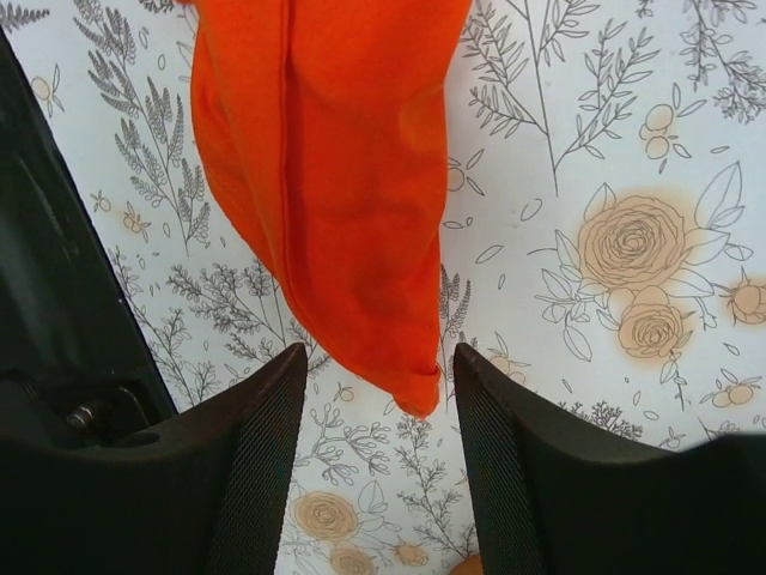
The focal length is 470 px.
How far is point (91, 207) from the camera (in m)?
0.216
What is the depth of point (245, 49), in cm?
14.4
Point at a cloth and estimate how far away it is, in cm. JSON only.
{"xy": [320, 120], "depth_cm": 15.2}
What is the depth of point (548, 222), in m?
0.190
